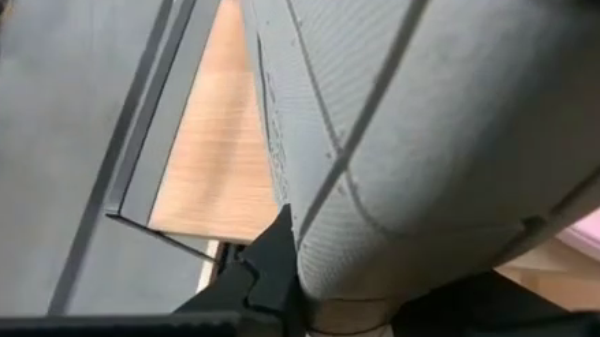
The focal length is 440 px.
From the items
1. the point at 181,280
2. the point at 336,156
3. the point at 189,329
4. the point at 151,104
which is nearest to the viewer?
the point at 189,329

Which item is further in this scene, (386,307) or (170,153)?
(170,153)

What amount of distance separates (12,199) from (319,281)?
2111mm

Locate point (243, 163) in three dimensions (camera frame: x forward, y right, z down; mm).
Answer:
(263, -33, -3)

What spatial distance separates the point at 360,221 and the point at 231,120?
226 millimetres

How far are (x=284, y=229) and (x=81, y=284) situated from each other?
1.68 m

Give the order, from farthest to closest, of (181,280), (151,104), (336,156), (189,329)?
(181,280) > (151,104) > (336,156) > (189,329)

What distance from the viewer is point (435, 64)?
4.5 cm

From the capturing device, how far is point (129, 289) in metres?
1.46

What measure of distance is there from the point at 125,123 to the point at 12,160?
58.4cm

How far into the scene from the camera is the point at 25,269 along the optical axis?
1652 mm

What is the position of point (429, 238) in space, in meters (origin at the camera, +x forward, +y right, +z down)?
(0.061, 0.018, 0.009)

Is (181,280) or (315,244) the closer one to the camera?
(315,244)

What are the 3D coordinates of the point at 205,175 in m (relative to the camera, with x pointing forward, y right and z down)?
(0.268, -0.057, 0.004)

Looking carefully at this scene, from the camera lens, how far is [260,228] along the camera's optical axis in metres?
0.24

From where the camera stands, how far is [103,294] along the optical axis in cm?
149.0

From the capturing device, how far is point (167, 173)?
0.912ft

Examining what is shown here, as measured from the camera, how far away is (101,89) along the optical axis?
74.56 inches

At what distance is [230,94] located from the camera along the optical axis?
288 mm

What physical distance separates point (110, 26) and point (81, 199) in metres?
0.87

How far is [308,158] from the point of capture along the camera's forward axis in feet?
0.23

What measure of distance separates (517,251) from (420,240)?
17 mm

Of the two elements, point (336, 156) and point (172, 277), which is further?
point (172, 277)
